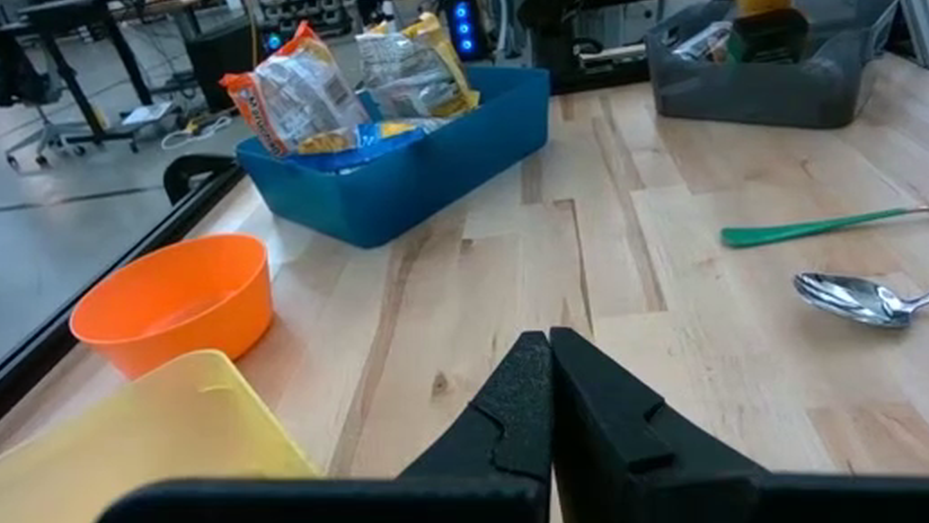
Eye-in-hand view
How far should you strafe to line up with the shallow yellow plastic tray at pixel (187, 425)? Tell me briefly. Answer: About 0.147 m left.
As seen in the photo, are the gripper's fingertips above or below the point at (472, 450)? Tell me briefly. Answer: In the photo, the gripper's fingertips are above the point at (472, 450).
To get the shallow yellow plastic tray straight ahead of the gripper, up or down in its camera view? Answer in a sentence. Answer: The gripper should go down.
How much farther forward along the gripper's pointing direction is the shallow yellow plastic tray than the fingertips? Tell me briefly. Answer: 0.122 m more.
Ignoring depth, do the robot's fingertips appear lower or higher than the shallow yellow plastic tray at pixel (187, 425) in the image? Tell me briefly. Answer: The robot's fingertips are higher in the image.
